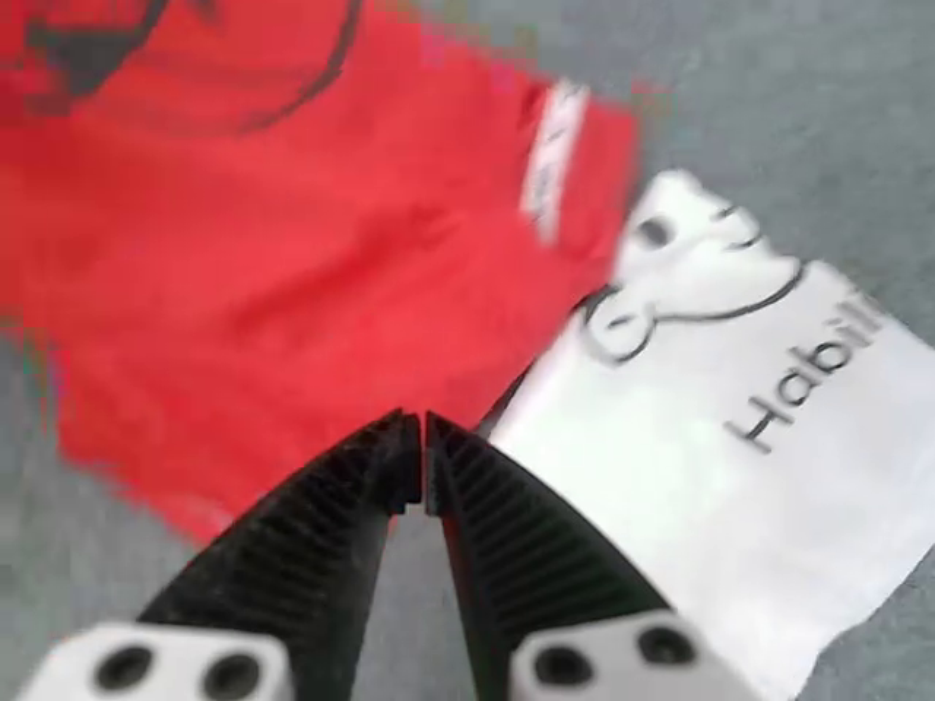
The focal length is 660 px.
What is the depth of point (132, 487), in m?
0.242
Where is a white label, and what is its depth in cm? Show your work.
Position in the image: (554, 162)
Edge pixels: (535, 228), (568, 82)
Apparent span = √((568 − 535)² + (228 − 82)²) = 150 px
True span ≈ 4.8 cm
Distance from the camera = focal length × true span / apparent span = 660 × 4.8 / 150 = 21.1 cm
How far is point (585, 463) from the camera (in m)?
0.233
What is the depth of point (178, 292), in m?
0.224
